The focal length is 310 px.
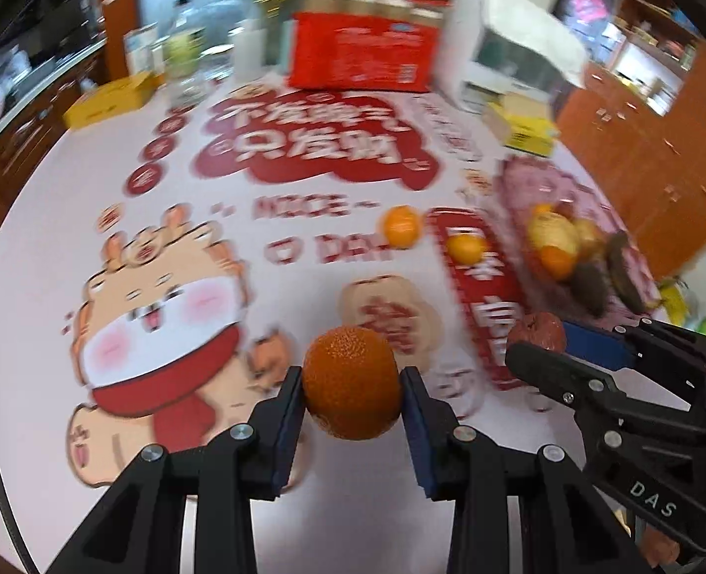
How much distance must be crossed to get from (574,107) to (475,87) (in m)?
1.844

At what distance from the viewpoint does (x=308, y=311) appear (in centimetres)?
23.9

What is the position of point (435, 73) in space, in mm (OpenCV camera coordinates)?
(180, -464, 525)

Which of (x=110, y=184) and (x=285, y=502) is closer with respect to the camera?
(x=285, y=502)

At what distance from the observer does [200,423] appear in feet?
0.587

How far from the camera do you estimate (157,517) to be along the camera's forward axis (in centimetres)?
4.1

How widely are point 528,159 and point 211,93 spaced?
1.708 ft

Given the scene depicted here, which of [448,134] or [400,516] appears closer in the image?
[400,516]

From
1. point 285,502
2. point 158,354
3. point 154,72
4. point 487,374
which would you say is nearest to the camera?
point 285,502

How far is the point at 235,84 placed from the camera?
447 mm

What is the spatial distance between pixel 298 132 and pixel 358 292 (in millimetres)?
254

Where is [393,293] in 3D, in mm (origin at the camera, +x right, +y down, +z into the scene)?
(35, 6, 261)

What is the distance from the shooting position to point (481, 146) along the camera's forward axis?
0.445 metres

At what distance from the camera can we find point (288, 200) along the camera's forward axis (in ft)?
0.983

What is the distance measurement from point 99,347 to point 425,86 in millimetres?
669

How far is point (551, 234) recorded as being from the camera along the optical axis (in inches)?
10.23

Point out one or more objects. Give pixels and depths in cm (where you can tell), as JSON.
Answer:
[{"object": "deep-orange tangerine", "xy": [350, 382], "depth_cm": 9.6}, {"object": "bench", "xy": [43, 241]}]

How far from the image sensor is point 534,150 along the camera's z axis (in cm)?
47.5
